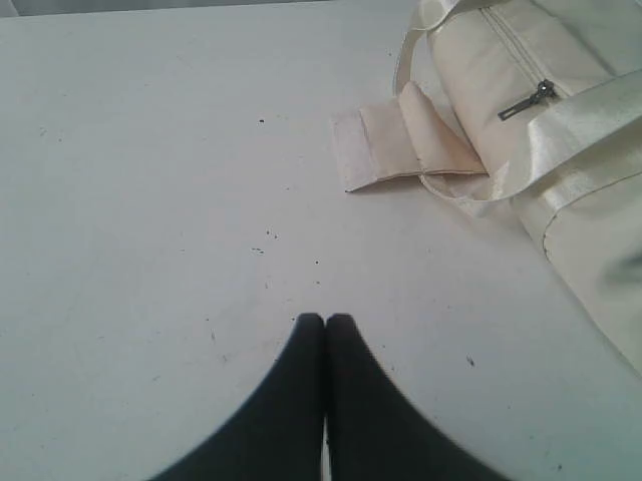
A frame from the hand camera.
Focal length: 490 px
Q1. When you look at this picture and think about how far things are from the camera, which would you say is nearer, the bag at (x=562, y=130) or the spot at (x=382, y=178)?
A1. The bag at (x=562, y=130)

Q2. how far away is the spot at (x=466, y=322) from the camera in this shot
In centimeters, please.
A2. 27 cm

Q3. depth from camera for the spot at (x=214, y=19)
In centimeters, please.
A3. 61 cm

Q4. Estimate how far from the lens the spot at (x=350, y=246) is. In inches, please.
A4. 13 in

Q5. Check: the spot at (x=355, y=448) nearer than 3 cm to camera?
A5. No

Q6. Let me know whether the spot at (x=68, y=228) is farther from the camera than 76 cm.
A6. No

